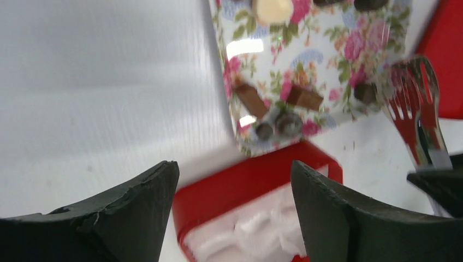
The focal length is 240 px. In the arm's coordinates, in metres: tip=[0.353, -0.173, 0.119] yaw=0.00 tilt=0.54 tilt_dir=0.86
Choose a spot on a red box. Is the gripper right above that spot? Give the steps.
Red box: pixel (222, 192)
Going straight down, the gripper lands at: (197, 110)
Offset right in the picture ≈ 0.012 m
Offset up in the picture ≈ -0.080 m
Picture right, in the arm's axes = (cos(yaw), sin(yaw)) = (cos(0.00), sin(0.00)) = (1.000, 0.000)
Picture up, in the arm's axes = (-sin(yaw), cos(yaw)) = (0.000, 1.000)
Move = offset right × picture right + offset up × picture up = 0.012 × (1.000, 0.000) + (-0.080) × (0.000, 1.000) = (0.012, -0.080) m
Target = tip + move = (0.353, -0.173) + (0.012, -0.080) = (0.365, -0.253) m
Distance to move = √(0.012² + (-0.080)²) = 0.081 m
Lined up (within 0.02 m)? 0.081 ≥ 0.02, so no
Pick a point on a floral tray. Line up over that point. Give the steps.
Floral tray: pixel (324, 53)
Going straight down, the gripper lands at: (197, 110)
Offset right in the picture ≈ 0.134 m
Offset up in the picture ≈ 0.046 m
Picture right, in the arm's axes = (cos(yaw), sin(yaw)) = (cos(0.00), sin(0.00)) = (1.000, 0.000)
Picture up, in the arm's axes = (-sin(yaw), cos(yaw)) = (0.000, 1.000)
Move = offset right × picture right + offset up × picture up = 0.134 × (1.000, 0.000) + 0.046 × (0.000, 1.000) = (0.134, 0.046) m
Target = tip + move = (0.353, -0.173) + (0.134, 0.046) = (0.487, -0.127) m
Distance to move = √(0.134² + 0.046²) = 0.142 m
Lined up before moving (within 0.02 m)? 0.142 ≥ 0.02, so no
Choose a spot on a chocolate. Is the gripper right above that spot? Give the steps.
Chocolate: pixel (304, 98)
Going straight down, the gripper lands at: (197, 110)
Offset right in the picture ≈ 0.107 m
Offset up in the picture ≈ 0.004 m
Picture right, in the arm's axes = (cos(yaw), sin(yaw)) = (cos(0.00), sin(0.00)) = (1.000, 0.000)
Picture up, in the arm's axes = (-sin(yaw), cos(yaw)) = (0.000, 1.000)
Move = offset right × picture right + offset up × picture up = 0.107 × (1.000, 0.000) + 0.004 × (0.000, 1.000) = (0.107, 0.004) m
Target = tip + move = (0.353, -0.173) + (0.107, 0.004) = (0.460, -0.169) m
Distance to move = √(0.107² + 0.004²) = 0.107 m
Lined up (within 0.02 m)? 0.107 ≥ 0.02, so no
